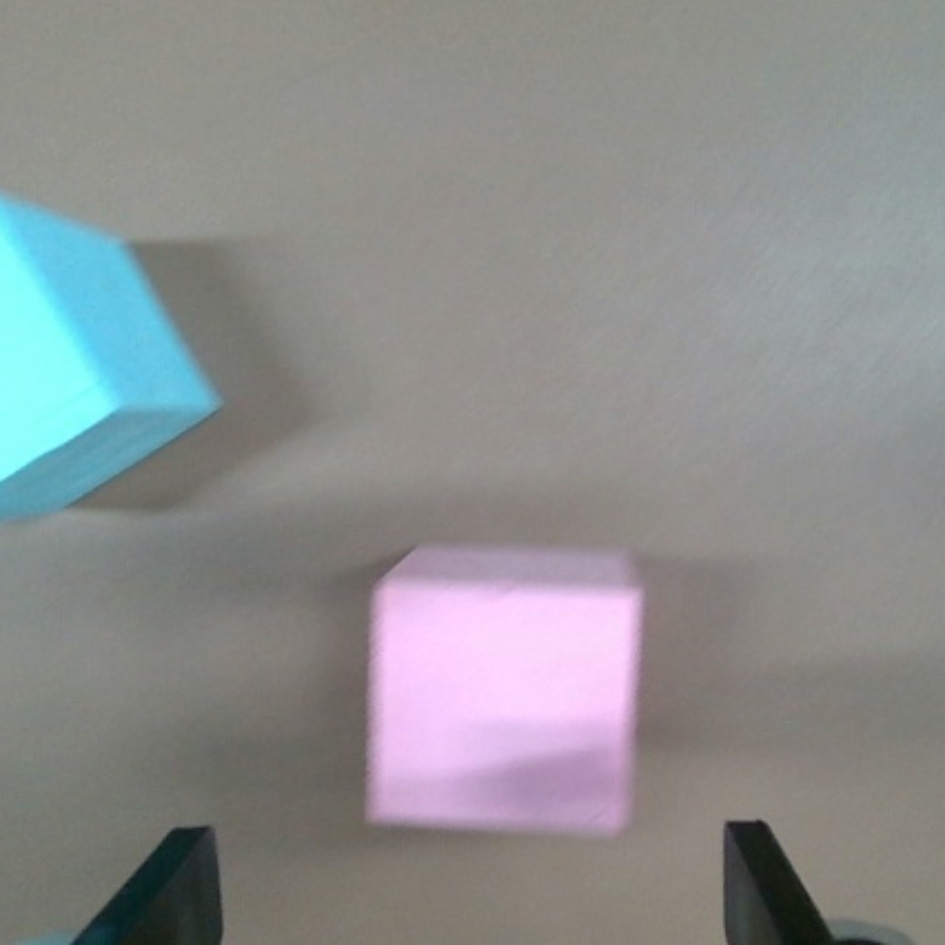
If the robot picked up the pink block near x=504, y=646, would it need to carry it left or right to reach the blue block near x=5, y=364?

left

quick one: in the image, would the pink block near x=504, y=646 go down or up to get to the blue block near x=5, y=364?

up

